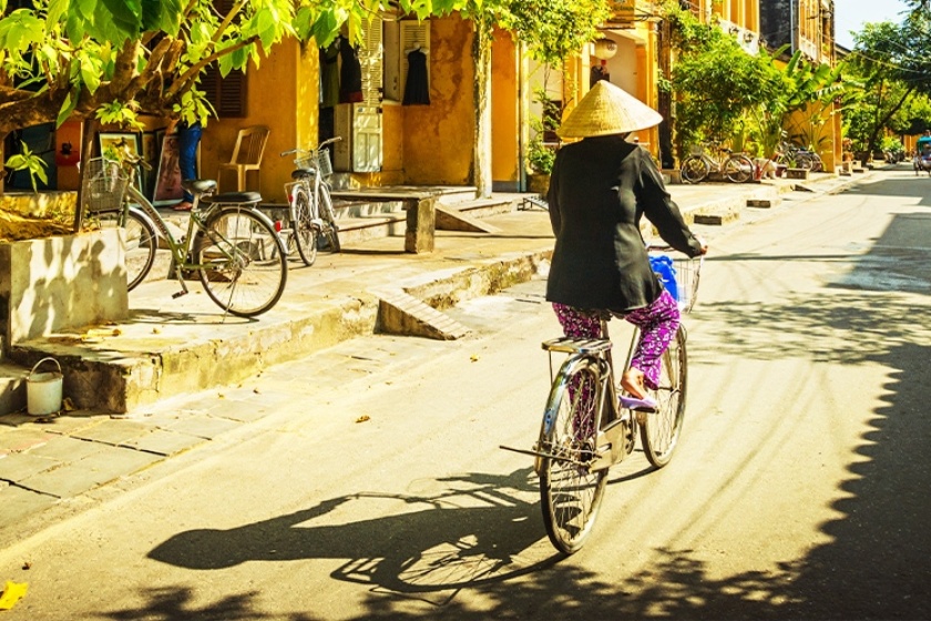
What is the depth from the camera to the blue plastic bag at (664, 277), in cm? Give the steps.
Edges: (660, 254), (676, 300)
Actual size across the view ≈ 21.0 cm
Size in the image = √((676 - 660)² + (300 - 254)²) = 49 px
Focal length ≈ 1150 px
Distance = focal length × actual size / size in the image = 1150 × 21.0 / 49 = 492.9 cm
